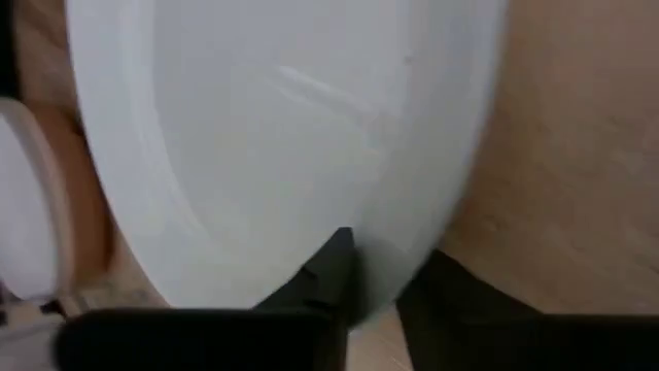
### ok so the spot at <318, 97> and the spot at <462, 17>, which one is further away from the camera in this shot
The spot at <318, 97>.

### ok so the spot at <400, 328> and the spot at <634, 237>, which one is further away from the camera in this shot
The spot at <400, 328>.

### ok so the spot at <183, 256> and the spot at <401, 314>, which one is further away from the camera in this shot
The spot at <183, 256>.

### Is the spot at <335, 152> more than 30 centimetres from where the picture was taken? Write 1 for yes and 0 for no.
0

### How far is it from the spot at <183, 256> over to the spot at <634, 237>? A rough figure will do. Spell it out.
Eighteen centimetres.

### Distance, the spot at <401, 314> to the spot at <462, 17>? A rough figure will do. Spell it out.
Eight centimetres.

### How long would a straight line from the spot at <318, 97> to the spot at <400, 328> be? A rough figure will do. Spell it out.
Nine centimetres.

